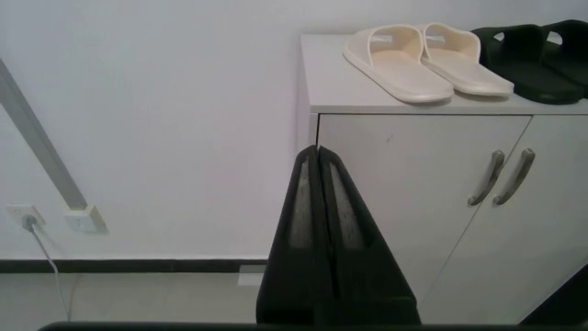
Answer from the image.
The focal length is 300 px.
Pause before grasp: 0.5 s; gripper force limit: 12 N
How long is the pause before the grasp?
0.5 s
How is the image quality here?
The image is fairly clear but a little soft and grainy, with even, slightly dim light.
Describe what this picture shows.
A black gripper points toward a white wall and a white cabinet with curved metal handles, with a pair of cream slides and a pair of black ones on top of it.
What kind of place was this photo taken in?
It is an indoor room with white walls and a pale floor.
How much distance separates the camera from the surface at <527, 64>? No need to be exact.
About 35 centimetres
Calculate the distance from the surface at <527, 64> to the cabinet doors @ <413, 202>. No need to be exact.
About 22 centimetres
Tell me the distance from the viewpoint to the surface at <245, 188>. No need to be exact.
About 69 centimetres
